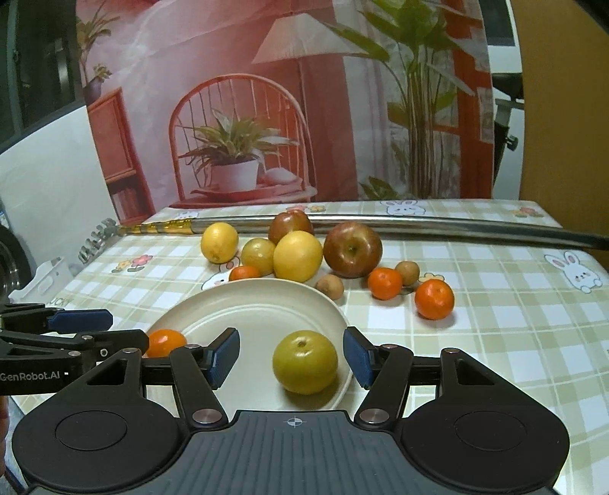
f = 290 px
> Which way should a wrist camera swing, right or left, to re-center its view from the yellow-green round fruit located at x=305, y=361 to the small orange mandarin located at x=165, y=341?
Left
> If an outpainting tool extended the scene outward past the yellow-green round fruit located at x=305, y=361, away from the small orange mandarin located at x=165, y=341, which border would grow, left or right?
Right
